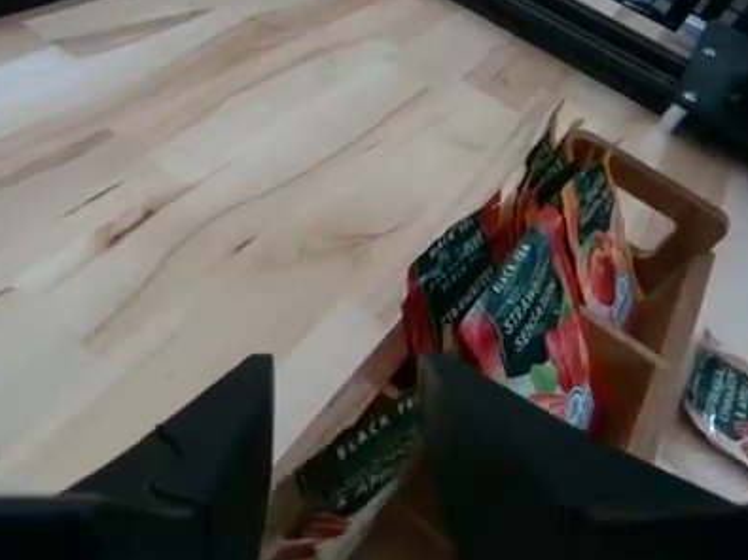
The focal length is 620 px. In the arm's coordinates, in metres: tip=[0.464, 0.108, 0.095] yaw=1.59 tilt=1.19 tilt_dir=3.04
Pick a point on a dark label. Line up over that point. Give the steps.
Dark label: at (353, 475)
Going straight down, the gripper lands at: (326, 425)
Error right in the image ≈ 0.006 m
Error up in the image ≈ -0.009 m
Image right, in the arm's axes = (cos(yaw), sin(yaw)) = (cos(1.59), sin(1.59)) = (-0.019, 1.000)
Image up, in the arm's axes = (-sin(yaw), cos(yaw)) = (-1.000, -0.019)
Move = error right * image right + error up * image up = 0.006 * (-0.019, 1.000) + (-0.009) * (-1.000, -0.019) = (0.009, 0.006) m
New position = tip + move = (0.464, 0.108) + (0.009, 0.006) = (0.473, 0.114) m
Length of the move = sqrt(0.009^2 + 0.006^2) = 0.011 m
Lined up before moving (within 0.02 m)? 0.011 < 0.02, so yes
